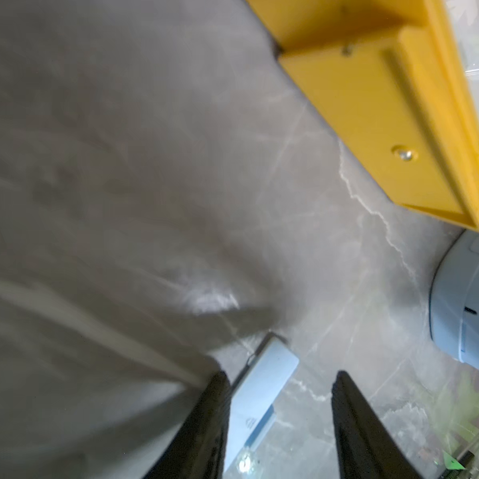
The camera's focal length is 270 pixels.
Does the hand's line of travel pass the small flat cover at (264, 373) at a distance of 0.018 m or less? yes
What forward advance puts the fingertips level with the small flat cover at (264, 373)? 0.009 m
